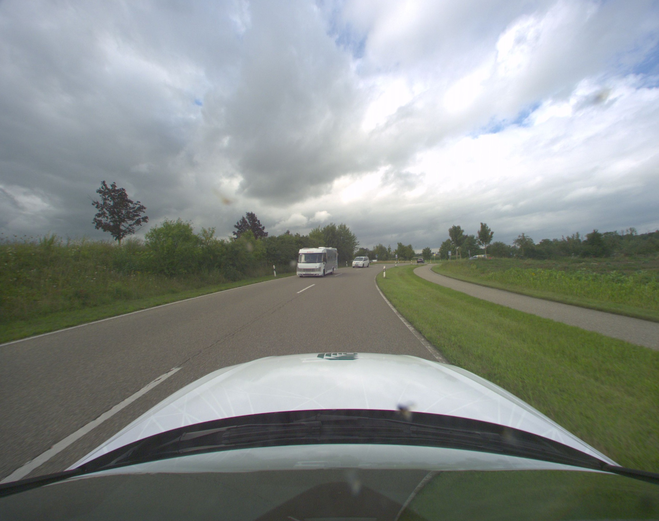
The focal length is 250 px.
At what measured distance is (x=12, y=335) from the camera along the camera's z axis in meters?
4.79

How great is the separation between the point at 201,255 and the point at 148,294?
7.24 meters

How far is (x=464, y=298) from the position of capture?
377 inches

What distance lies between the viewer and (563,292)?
10263mm

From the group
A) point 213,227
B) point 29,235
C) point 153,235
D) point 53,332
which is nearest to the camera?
point 53,332

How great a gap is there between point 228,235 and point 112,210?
24.7ft

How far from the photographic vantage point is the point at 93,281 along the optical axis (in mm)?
9564

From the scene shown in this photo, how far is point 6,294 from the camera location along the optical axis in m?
7.11

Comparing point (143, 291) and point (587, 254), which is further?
point (587, 254)

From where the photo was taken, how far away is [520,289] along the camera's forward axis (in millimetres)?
11655

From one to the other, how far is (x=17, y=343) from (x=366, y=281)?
49.8 ft

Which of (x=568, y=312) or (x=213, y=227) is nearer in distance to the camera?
(x=568, y=312)

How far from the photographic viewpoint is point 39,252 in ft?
31.6

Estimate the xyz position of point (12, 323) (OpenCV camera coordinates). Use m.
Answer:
(-7.88, 1.56, 6.03)

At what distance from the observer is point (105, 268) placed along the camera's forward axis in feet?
34.1

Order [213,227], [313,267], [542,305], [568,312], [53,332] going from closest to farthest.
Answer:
1. [53,332]
2. [568,312]
3. [542,305]
4. [213,227]
5. [313,267]

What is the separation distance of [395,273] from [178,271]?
20083 millimetres

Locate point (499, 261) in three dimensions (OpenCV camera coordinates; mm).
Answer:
(30949, 449, 46006)

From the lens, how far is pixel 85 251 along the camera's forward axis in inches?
439

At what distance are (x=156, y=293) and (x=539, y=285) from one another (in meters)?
17.8

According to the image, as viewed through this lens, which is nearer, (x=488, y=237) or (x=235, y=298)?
(x=235, y=298)

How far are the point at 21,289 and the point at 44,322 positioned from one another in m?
2.96

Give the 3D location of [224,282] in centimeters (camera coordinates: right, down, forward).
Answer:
(-733, 153, 1641)
